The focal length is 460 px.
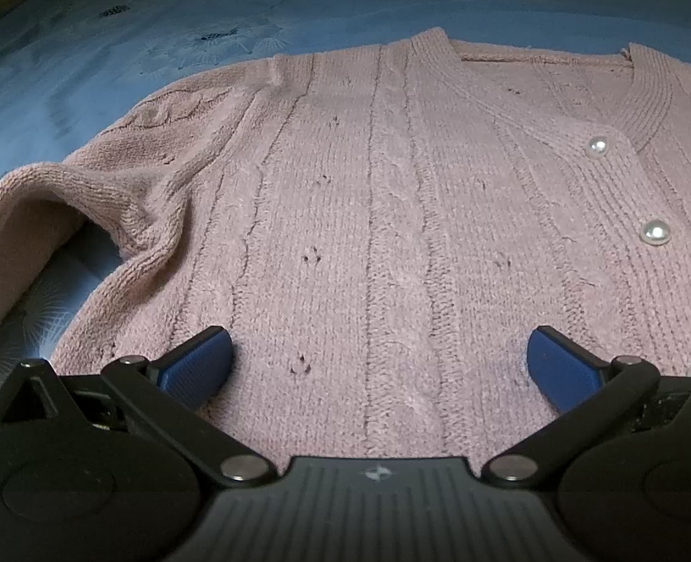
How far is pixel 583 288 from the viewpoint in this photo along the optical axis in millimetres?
155

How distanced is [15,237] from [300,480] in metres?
0.173

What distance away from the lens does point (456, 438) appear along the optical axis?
12.5cm

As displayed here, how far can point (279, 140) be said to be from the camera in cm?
23.7

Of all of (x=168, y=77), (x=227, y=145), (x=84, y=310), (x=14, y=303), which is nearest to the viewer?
(x=84, y=310)

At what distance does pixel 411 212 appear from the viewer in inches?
7.54

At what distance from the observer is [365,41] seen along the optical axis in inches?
13.20

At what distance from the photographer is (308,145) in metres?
0.233

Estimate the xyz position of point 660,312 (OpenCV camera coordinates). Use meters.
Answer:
(0.114, 0.015, 0.138)

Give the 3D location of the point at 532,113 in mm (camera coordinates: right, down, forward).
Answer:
(107, -95, 234)

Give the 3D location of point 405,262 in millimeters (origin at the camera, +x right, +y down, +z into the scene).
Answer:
(23, -7, 175)

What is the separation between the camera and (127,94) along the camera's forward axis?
326 mm

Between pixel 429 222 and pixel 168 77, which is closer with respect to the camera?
pixel 429 222

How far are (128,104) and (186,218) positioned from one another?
18.4cm

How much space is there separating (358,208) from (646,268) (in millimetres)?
124

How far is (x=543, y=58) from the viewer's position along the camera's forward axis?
278mm

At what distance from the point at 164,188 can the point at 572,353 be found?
0.606 ft

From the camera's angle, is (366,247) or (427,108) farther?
(427,108)

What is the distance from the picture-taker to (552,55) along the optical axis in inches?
10.95

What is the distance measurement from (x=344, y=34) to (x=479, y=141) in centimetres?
20.6

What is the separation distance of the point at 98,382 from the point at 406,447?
0.275 ft

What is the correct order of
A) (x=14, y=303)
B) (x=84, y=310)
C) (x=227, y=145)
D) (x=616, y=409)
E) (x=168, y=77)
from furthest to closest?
(x=168, y=77), (x=227, y=145), (x=14, y=303), (x=84, y=310), (x=616, y=409)
